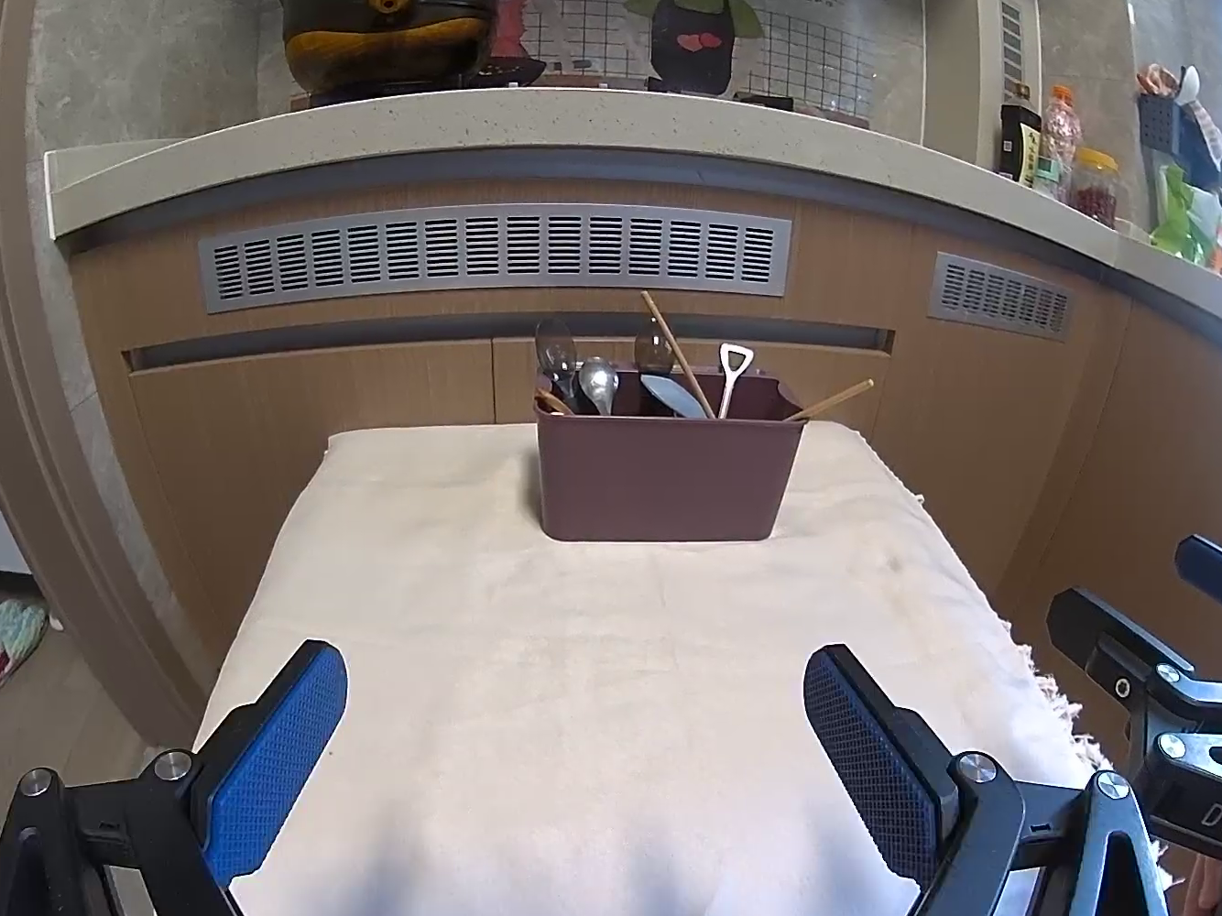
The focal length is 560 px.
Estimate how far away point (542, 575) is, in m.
0.382
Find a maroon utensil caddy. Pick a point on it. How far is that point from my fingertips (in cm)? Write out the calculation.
Where the fingertips would meet: at (572, 626), depth: about 13.1 cm
Maroon utensil caddy: at (624, 478), depth: about 38.2 cm
Ahead = object depth - fingertip depth = 38.2 - 13.1 = 25.1 cm
Right of the fingertips: about 3.5 cm
Down from the fingertips: about -3.6 cm
Distance = sqrt(ahead^2 + right^2 + down^2) = sqrt(25.1^2 + 3.5^2 + (-3.6)^2) = 25.6 cm
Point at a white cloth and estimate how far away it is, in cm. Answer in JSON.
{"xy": [572, 822], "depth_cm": 23.1}
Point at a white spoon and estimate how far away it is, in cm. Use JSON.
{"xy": [725, 350], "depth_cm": 42.3}
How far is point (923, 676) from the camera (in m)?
0.293
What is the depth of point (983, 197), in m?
0.436
